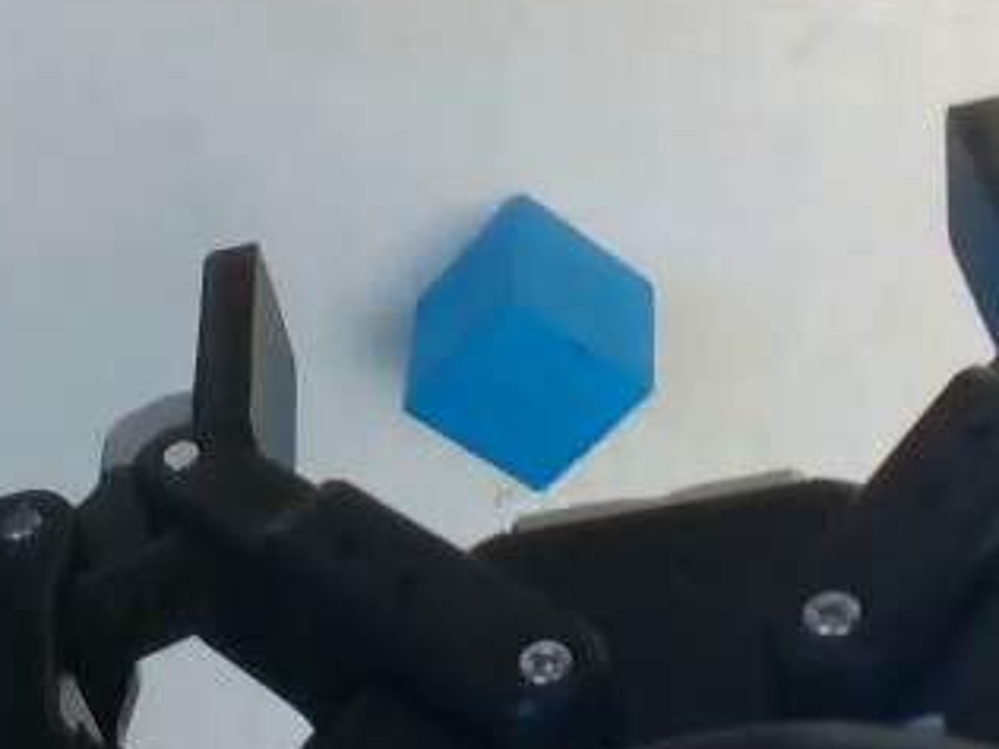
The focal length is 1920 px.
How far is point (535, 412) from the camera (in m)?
0.510
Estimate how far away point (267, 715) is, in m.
0.678
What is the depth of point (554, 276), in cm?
50.9
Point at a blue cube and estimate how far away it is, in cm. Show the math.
Position in the image: (532, 346)
Opposite edges: (464, 447), (603, 247)
Size in pixels = √((603 - 464)² + (447 - 247)²) = 244 px
Actual size ≈ 6.8 cm
Depth = focal length · actual size / size in pixels = 1920 · 6.8 / 244 = 53.5 cm
